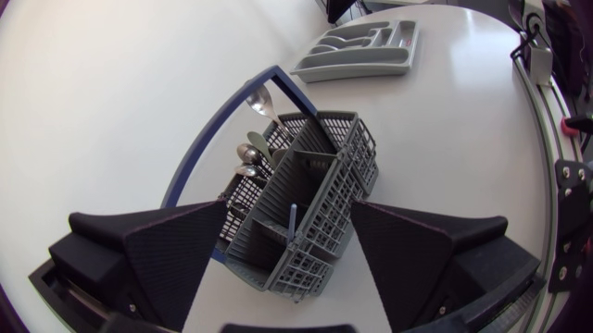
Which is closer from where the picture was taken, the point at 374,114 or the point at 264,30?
the point at 374,114

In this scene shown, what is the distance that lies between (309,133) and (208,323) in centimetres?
38.9

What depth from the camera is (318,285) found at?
0.22m

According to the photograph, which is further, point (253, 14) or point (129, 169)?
point (253, 14)

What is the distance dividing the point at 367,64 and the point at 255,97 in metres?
0.28

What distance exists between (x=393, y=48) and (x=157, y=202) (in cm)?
84.0

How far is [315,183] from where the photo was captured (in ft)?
0.97

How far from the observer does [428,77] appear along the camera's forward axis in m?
0.35

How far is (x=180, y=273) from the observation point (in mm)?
61

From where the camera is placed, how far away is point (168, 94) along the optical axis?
61.4 cm

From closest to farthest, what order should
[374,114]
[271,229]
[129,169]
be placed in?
1. [271,229]
2. [374,114]
3. [129,169]

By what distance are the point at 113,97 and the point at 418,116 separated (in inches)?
31.72

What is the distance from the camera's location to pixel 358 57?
508mm

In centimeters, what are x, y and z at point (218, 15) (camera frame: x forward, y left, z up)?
(69.7, 28.5, 55.6)

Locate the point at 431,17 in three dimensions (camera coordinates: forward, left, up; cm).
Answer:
(48.4, -49.4, 46.1)

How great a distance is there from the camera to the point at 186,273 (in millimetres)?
66

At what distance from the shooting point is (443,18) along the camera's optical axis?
0.44 m

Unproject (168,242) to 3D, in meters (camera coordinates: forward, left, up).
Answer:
(0.057, 0.040, -0.031)

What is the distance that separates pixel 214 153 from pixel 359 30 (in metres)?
0.66

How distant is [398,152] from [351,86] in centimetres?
24.4

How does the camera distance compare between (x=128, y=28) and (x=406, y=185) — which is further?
(x=128, y=28)

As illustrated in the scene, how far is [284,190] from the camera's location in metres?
0.26

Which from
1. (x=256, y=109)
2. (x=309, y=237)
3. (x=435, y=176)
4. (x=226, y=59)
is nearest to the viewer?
(x=309, y=237)
